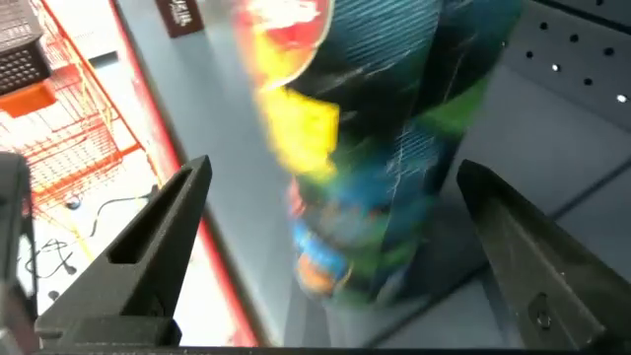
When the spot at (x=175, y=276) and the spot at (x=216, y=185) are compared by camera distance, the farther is the spot at (x=216, y=185).
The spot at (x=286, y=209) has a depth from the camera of 225 millimeters.
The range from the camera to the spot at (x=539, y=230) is 84 millimeters.
